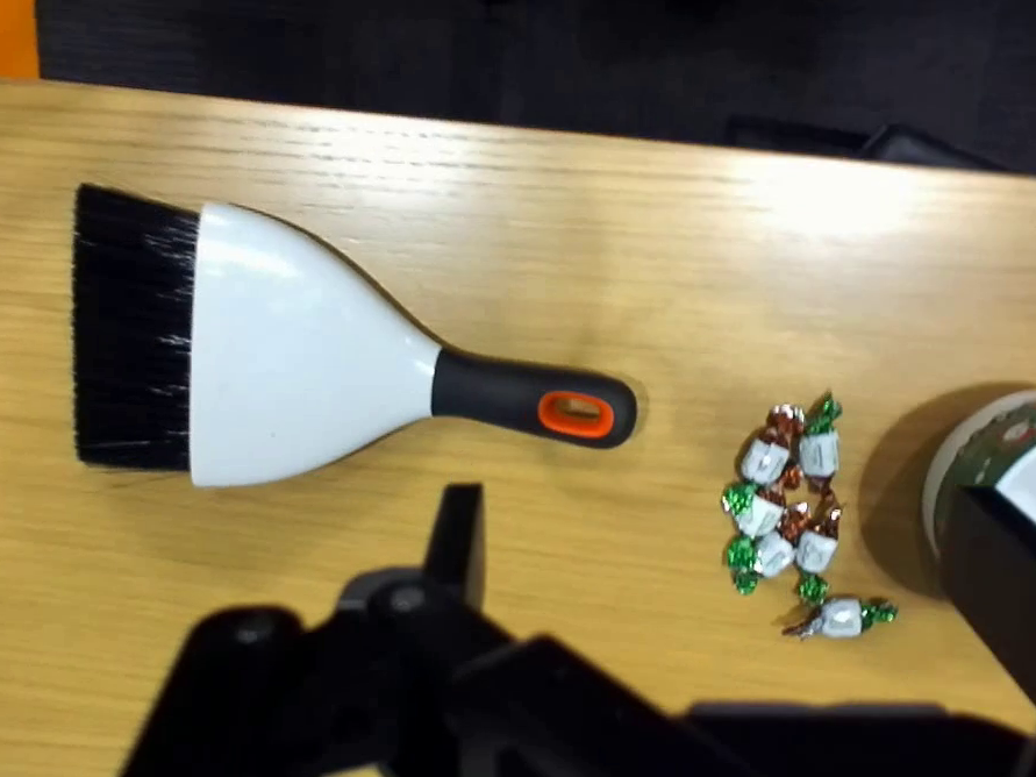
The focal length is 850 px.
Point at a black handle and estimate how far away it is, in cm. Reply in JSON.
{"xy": [569, 405], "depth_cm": 42.0}
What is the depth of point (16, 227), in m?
0.437
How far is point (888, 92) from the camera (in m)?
1.160
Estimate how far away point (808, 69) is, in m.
1.154
